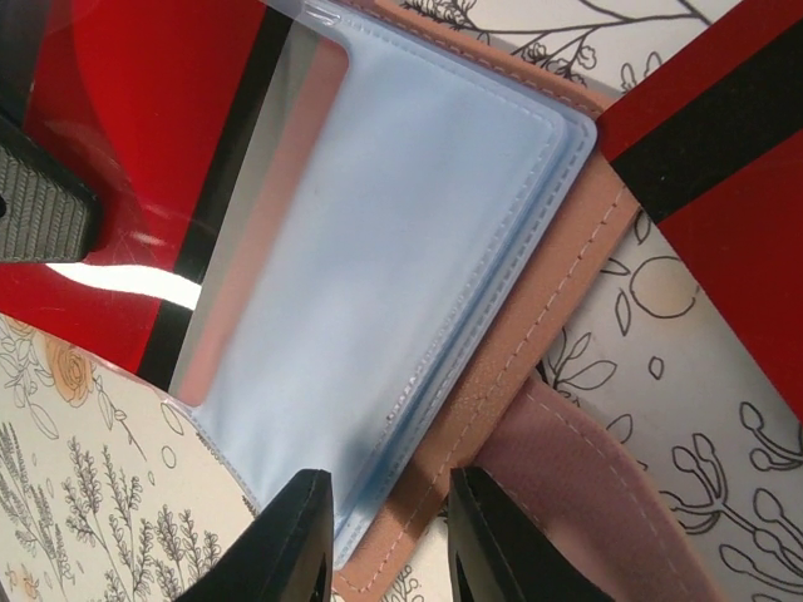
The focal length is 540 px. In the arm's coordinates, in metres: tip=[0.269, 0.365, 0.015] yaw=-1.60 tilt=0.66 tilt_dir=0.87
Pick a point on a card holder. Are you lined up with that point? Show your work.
Card holder: pixel (449, 153)
Spot straight below the gripper: (400, 496)
Gap right in the image ≈ 0.011 m
Gap up in the image ≈ 0.059 m
Image right, in the arm's axes = (cos(yaw), sin(yaw)) = (cos(-1.60), sin(-1.60)) = (-0.029, -1.000)
Image up, in the arm's axes = (-sin(yaw), cos(yaw)) = (1.000, -0.029)
Move = gap right * image right + gap up * image up = 0.011 * (-0.029, -1.000) + 0.059 * (1.000, -0.029) = (0.059, -0.013) m
Target = tip + move = (0.269, 0.365) + (0.059, -0.013) = (0.328, 0.352) m
Length of the move = sqrt(0.059^2 + (-0.013)^2) = 0.060 m
Lined up (within 0.02 m)? 0.060 >= 0.02, so no
